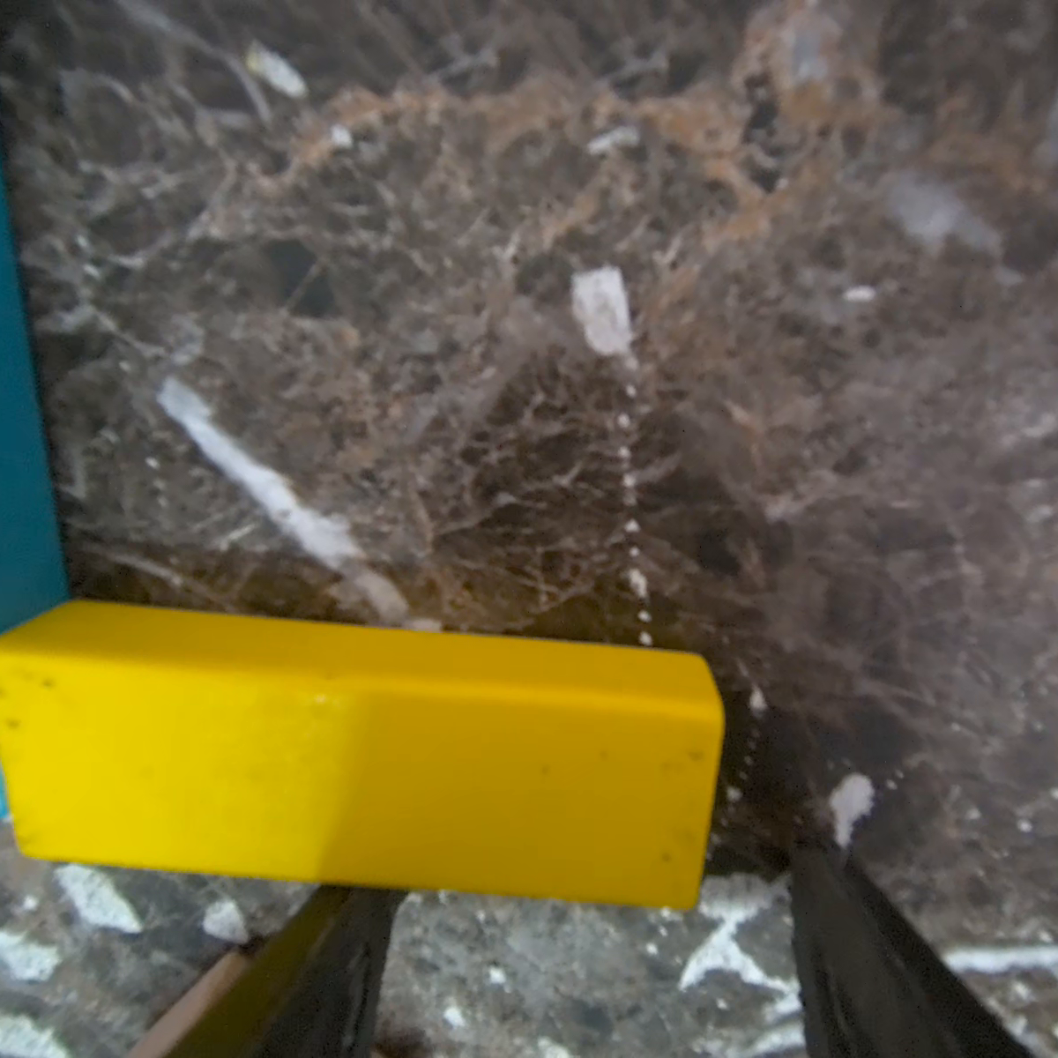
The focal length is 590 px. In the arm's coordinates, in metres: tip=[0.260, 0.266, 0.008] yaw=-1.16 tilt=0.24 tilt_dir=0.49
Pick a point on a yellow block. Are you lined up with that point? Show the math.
Yellow block: at (256, 747)
Going straight down, the gripper lands at: (592, 862)
Gap right in the image ≈ -0.040 m
Gap up in the image ≈ 0.031 m
Image right, in the arm's axes = (cos(yaw), sin(yaw)) = (cos(-1.16), sin(-1.16)) = (0.399, -0.917)
Image up, in the arm's axes = (-sin(yaw), cos(yaw)) = (0.917, 0.399)
Move = gap right · image right + gap up · image up = -0.040 · (0.399, -0.917) + 0.031 · (0.917, 0.399) = (0.012, 0.049) m
New position = tip + move = (0.260, 0.266) + (0.012, 0.049) = (0.272, 0.315) m
Distance to move = √(0.012² + 0.049²) = 0.050 m
Lined up (within 0.02 m)? 0.050 ≥ 0.02, so no
